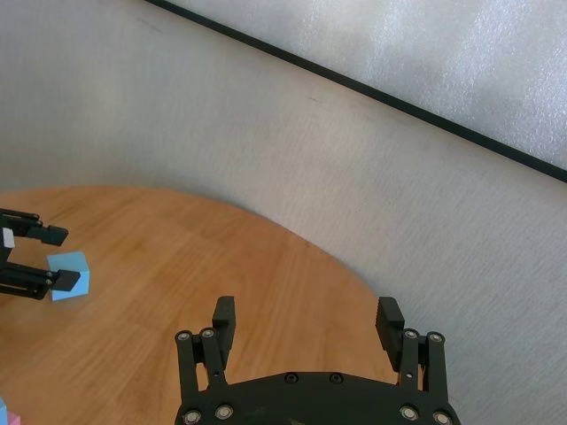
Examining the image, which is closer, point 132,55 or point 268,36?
point 268,36

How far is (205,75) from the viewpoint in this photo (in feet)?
1.81

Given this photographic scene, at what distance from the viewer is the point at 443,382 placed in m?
0.12

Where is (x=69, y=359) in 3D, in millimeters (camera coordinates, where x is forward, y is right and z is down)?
(283, -175, 118)

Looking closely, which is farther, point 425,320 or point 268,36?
point 425,320

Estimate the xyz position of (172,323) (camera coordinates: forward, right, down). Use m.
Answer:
(0.345, -0.110, 0.108)

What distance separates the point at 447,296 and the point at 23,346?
490 millimetres

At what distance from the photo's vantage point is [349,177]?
500 millimetres

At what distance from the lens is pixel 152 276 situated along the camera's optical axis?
389 mm

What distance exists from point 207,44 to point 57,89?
15.54 inches

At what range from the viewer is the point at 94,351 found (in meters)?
0.29

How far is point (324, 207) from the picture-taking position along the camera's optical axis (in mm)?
533

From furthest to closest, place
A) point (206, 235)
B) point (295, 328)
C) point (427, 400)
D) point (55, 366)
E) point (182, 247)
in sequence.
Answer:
point (206, 235) > point (182, 247) > point (295, 328) > point (55, 366) > point (427, 400)

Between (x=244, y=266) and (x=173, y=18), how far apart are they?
1.321 feet

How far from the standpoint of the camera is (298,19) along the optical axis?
0.44 metres

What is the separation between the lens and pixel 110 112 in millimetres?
668

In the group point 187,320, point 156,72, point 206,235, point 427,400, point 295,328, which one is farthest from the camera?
point 156,72

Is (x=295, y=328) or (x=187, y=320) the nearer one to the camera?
(x=187, y=320)

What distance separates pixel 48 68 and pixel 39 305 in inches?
23.72

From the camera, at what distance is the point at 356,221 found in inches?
20.37

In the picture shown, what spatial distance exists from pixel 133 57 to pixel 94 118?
6.63 inches

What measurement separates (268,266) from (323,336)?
0.12 m

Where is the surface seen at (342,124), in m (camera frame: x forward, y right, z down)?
(0.481, 0.081, -0.124)
